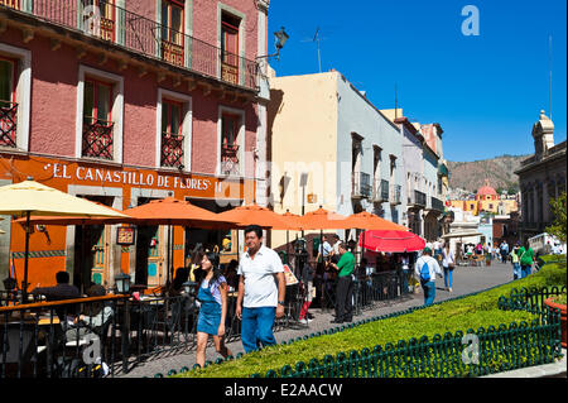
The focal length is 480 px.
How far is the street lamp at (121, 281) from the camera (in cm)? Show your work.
Edge pixels: (122, 272), (122, 293)
Actual size ≈ 31.4 cm
Size in pixels = 293 - 272 = 21 px
Depth = focal length * actual size / size in pixels = 480 * 31.4 / 21 = 717.7 cm
